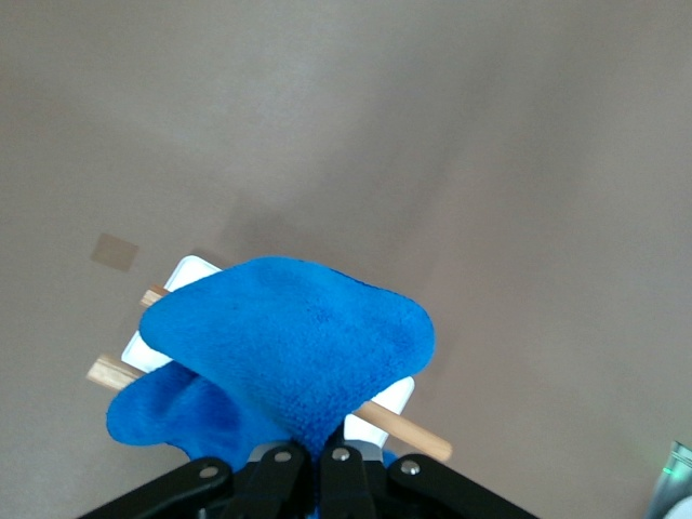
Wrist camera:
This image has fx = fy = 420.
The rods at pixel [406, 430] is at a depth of 29.7 centimetres.
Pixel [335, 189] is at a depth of 38.5 centimetres.
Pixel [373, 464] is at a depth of 12.0 centimetres.
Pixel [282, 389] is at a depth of 13.6 centimetres.
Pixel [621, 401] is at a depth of 48.1 centimetres.
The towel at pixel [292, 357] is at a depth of 14.1 centimetres.
